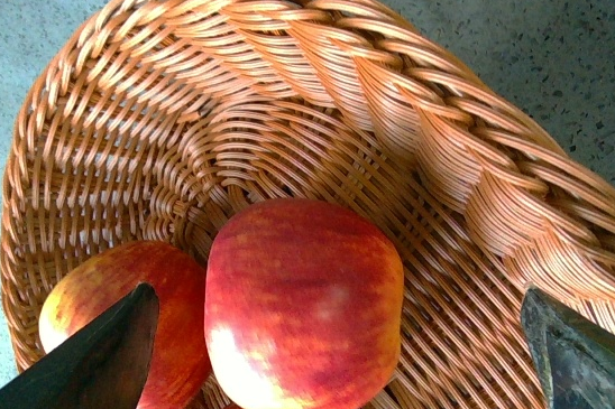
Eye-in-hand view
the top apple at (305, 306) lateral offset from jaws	Left 0.6 cm.
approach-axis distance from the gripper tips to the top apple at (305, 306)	1.9 cm.
